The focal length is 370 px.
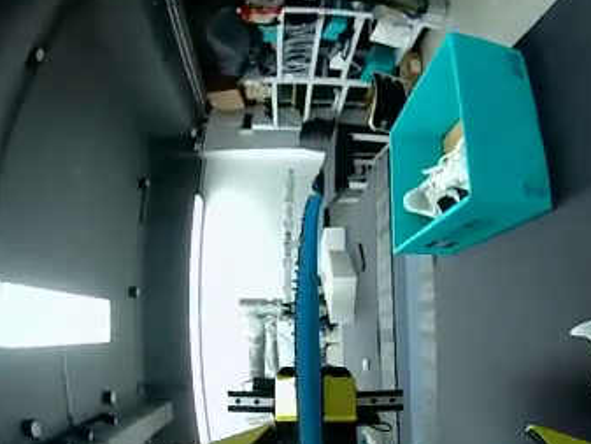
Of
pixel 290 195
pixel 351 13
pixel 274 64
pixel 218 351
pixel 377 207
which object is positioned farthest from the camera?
pixel 218 351

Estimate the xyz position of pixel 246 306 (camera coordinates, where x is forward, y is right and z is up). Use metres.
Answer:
(1.756, -0.247, -0.394)

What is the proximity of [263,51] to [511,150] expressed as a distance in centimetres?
361.6

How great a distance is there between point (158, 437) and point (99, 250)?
2.713m

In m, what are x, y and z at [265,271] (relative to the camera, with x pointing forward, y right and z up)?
(4.977, -0.410, -0.647)

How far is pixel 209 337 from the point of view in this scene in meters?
4.885

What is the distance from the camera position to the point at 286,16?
307.9cm

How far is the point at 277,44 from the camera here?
3430mm

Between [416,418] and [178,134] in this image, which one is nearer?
[416,418]

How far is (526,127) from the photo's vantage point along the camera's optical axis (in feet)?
1.504

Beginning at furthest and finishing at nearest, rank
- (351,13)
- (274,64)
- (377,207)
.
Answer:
1. (274,64)
2. (351,13)
3. (377,207)

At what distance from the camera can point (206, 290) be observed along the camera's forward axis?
503.6cm

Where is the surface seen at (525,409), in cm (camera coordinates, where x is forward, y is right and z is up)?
(43.7, 35.0, -29.0)

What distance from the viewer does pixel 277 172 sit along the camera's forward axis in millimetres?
5278

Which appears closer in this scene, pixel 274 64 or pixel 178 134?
pixel 274 64

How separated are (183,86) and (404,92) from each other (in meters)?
3.819

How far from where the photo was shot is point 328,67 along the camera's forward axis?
3.939 meters

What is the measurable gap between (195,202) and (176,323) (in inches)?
66.25

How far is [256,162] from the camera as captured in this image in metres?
5.361

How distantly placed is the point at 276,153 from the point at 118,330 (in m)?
3.192

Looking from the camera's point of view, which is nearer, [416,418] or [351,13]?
[416,418]

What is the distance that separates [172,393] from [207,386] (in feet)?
1.753

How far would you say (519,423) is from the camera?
1.456ft
